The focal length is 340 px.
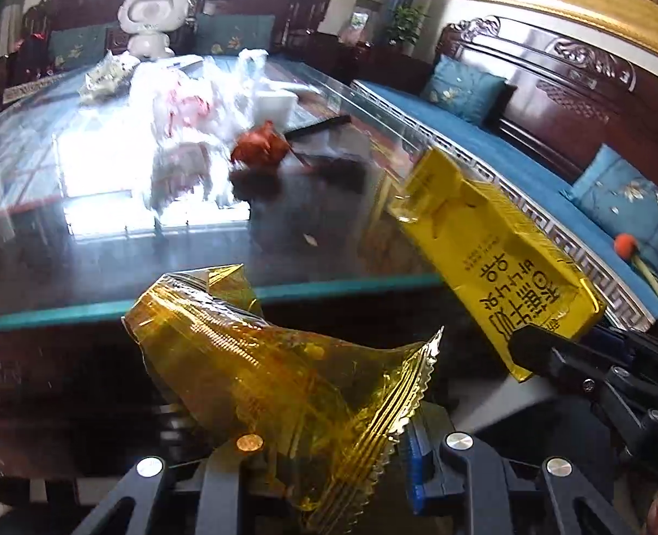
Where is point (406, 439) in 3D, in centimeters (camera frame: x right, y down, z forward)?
(2.0, 4.5, 7.7)

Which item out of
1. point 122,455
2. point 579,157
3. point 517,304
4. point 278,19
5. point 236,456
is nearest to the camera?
point 236,456

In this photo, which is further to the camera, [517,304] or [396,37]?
[396,37]

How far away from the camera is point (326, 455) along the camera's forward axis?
7.6 centimetres

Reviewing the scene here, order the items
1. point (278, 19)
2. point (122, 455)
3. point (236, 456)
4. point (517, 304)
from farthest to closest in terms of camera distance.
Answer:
point (278, 19) → point (122, 455) → point (517, 304) → point (236, 456)

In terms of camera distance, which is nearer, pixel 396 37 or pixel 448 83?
pixel 448 83

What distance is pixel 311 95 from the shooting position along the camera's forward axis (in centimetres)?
62.9

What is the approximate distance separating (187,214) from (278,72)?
2.845ft

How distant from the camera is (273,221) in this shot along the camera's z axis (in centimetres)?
25.4

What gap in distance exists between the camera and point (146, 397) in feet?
0.796

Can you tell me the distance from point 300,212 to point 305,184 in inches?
2.22

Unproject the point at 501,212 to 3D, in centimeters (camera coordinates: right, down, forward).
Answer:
(7.7, -2.6, 13.6)

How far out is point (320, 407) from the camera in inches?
3.29

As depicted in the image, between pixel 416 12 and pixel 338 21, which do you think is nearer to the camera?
pixel 416 12

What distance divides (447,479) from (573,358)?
0.249 ft

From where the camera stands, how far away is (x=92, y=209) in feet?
0.729

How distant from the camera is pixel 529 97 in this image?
125.2 cm

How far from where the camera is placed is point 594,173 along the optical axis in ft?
2.964

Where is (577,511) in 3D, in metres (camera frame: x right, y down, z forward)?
(0.051, 0.050, 0.041)

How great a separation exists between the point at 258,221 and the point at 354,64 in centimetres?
177.1

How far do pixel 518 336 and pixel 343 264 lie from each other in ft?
0.446

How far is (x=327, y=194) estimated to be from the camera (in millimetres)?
308

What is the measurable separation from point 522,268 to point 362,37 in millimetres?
2235
